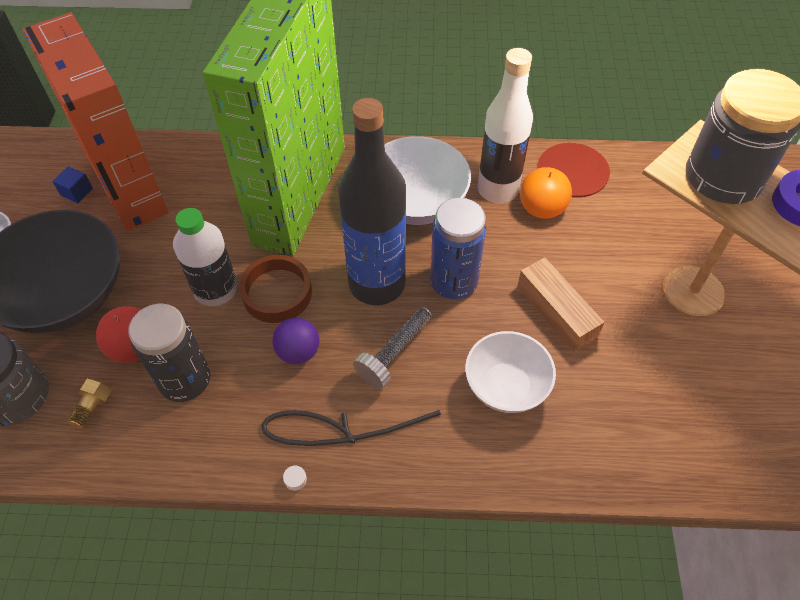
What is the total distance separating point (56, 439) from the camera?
867mm

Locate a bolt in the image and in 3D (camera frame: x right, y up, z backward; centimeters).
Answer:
(389,351), at (-1.3, -6.2, -89.2)

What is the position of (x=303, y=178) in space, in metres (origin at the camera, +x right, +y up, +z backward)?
(-0.126, 0.158, -0.970)

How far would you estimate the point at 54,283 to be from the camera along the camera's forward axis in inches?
38.66

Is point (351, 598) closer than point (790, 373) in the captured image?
No

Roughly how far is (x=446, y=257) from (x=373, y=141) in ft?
0.645

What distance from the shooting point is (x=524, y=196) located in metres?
1.013

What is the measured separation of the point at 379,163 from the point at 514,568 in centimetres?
110.7

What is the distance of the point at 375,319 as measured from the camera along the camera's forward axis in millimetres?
954

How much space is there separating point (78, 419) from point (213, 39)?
199.0 cm

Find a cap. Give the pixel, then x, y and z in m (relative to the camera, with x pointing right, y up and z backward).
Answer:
(294, 478), at (-0.117, -0.198, -0.828)

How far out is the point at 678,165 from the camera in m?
0.830

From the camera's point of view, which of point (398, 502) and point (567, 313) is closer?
point (398, 502)

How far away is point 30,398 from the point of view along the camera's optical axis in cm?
85.9

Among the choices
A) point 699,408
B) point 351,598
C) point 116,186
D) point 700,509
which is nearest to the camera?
point 700,509

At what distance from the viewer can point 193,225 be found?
85.6 centimetres

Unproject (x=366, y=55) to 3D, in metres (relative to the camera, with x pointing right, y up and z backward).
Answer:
(-0.112, 0.818, -2.491)

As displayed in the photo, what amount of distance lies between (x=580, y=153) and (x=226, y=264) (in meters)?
0.545

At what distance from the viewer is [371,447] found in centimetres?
86.0
